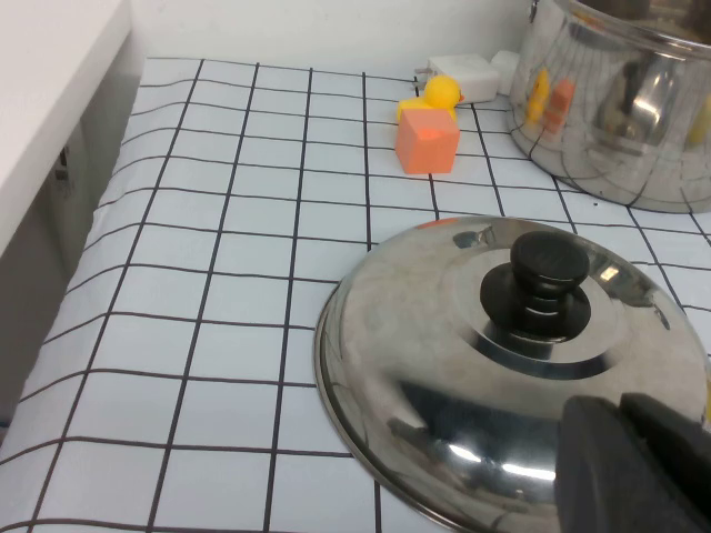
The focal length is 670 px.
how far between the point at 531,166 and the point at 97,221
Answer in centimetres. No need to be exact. 32 centimeters
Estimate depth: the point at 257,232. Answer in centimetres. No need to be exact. 43 centimeters
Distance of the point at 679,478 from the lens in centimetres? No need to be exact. 9 centimeters
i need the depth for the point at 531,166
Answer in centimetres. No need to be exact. 53 centimeters
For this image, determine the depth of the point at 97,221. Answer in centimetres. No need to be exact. 44 centimeters
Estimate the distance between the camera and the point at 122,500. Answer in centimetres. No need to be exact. 28 centimeters
